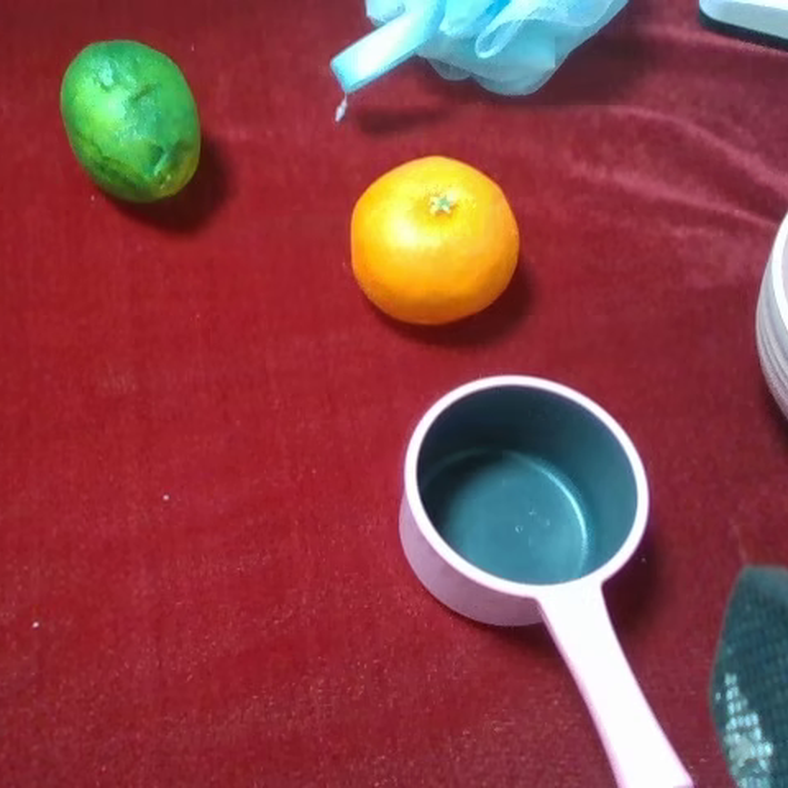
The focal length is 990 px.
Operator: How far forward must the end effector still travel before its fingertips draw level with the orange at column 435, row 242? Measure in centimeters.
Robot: approx. 30.9cm
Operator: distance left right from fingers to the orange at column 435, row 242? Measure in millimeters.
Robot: 66mm to the right
